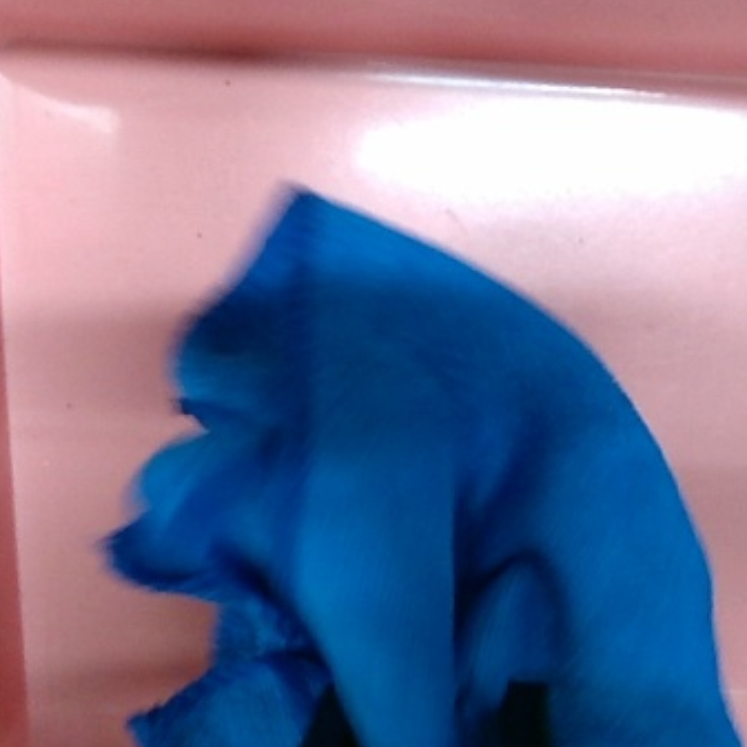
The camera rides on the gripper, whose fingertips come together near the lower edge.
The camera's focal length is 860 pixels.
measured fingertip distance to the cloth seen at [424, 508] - 44mm
